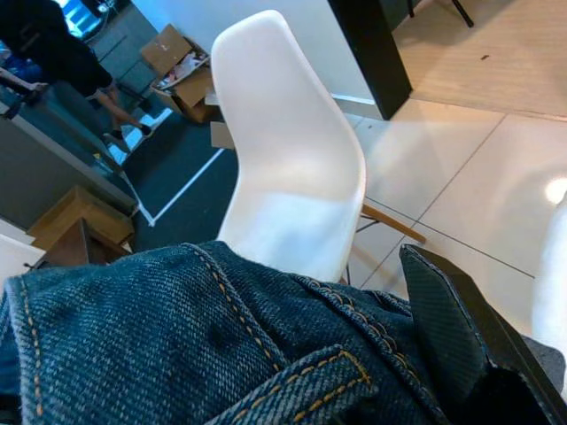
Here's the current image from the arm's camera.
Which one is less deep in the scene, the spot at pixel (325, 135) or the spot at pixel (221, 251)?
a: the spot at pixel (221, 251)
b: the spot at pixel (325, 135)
a
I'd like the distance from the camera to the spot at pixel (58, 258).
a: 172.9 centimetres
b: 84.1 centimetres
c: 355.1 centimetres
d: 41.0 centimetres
b
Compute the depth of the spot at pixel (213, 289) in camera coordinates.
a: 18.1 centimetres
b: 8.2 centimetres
b
